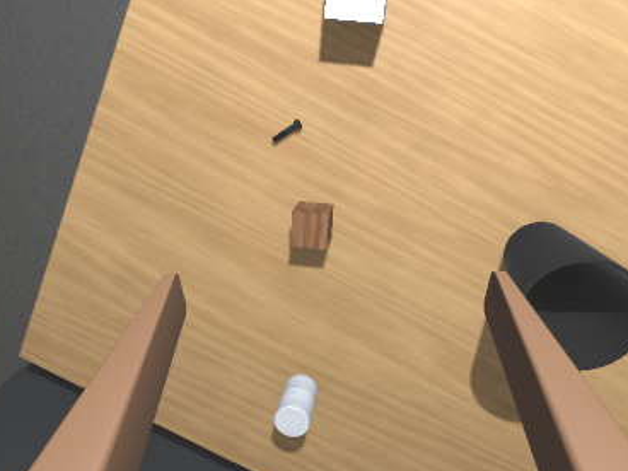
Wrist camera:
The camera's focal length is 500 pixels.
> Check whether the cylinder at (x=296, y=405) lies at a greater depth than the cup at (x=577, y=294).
Yes
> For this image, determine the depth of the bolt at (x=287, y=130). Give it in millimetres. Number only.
398
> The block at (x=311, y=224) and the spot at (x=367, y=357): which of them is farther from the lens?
spot at (x=367, y=357)
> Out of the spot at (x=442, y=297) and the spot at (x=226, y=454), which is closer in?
spot at (x=442, y=297)
